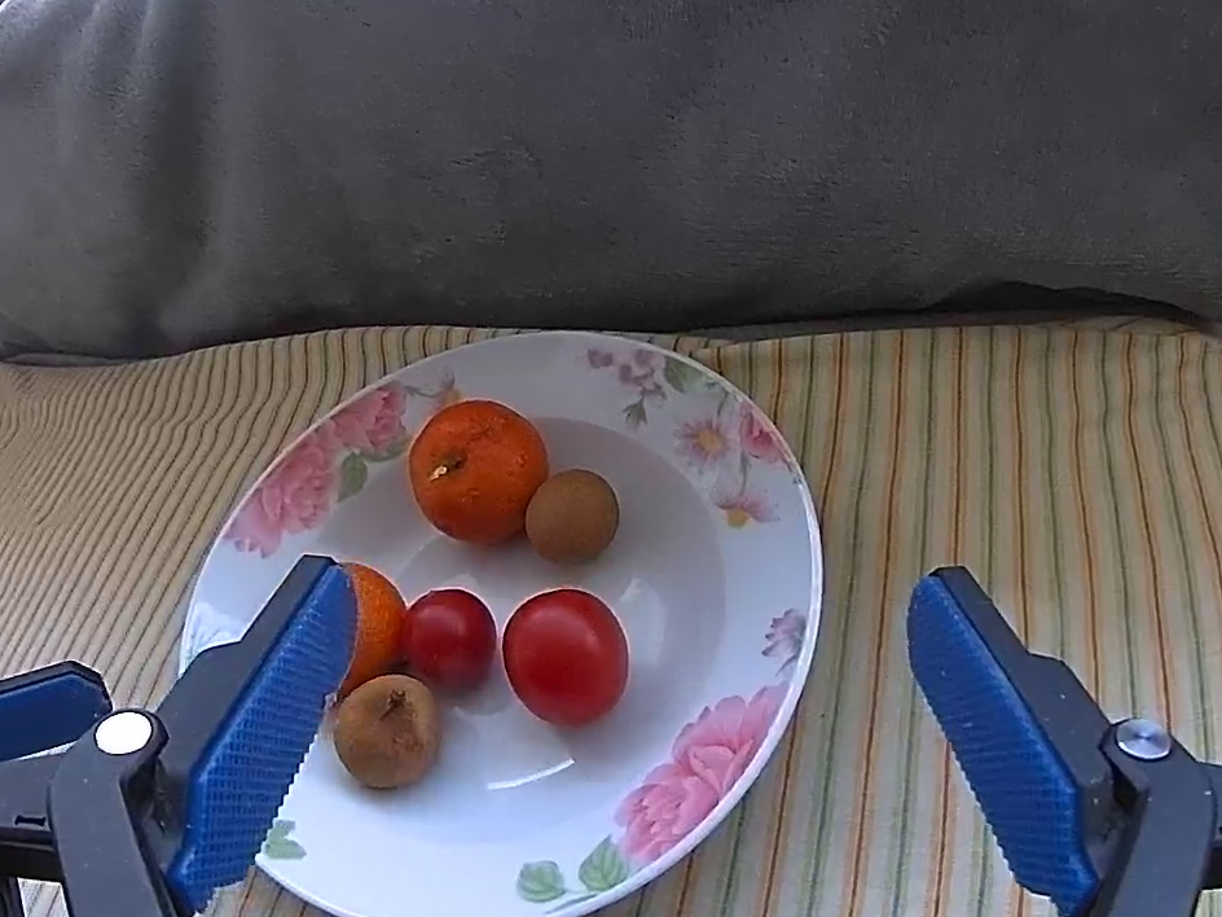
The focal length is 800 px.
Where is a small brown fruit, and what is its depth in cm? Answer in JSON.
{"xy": [572, 520], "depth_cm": 20.9}
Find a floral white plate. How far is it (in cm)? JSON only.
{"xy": [530, 823], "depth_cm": 15.7}
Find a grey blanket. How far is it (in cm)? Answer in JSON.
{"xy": [918, 11], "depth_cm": 18.3}
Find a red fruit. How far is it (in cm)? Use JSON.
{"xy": [566, 648], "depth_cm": 17.1}
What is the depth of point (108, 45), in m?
0.231
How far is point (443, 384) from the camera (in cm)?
25.4
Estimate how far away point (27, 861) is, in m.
0.053
